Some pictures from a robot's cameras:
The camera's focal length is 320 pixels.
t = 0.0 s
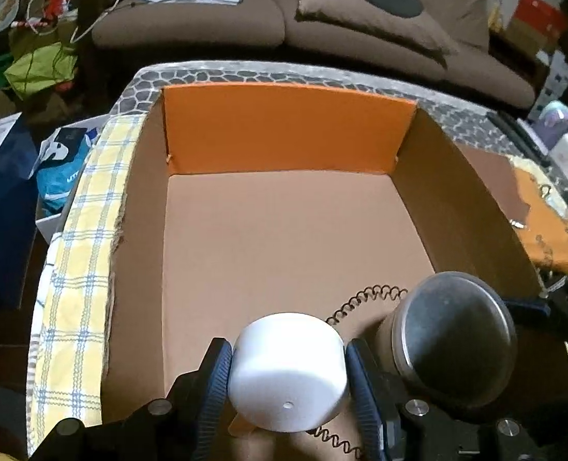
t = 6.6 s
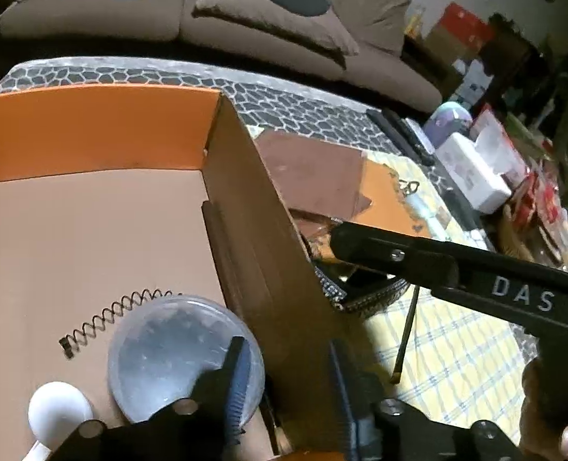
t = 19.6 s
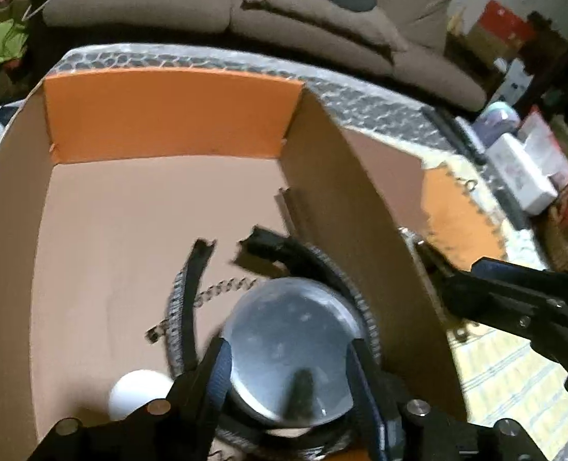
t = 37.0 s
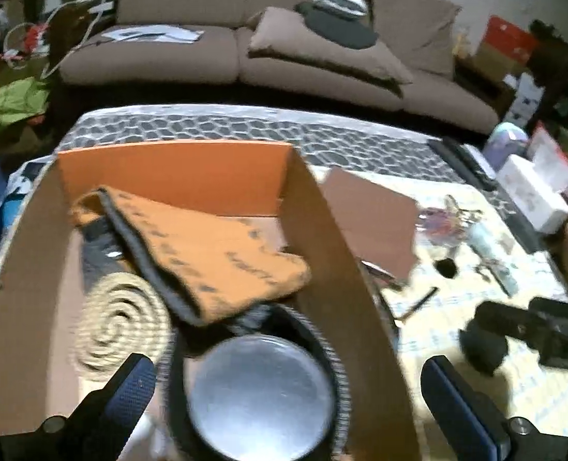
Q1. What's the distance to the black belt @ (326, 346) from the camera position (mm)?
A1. About 211 millimeters.

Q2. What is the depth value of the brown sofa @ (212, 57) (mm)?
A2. About 890 millimeters.

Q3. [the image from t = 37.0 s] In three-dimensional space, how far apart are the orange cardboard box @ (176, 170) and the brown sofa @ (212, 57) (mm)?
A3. About 785 millimeters.

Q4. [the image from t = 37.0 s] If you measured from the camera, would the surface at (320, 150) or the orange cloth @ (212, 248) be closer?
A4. The orange cloth @ (212, 248).

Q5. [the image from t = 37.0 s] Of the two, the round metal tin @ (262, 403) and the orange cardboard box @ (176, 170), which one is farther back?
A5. The orange cardboard box.

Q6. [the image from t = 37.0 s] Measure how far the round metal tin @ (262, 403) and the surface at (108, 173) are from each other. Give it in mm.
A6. About 246 millimeters.

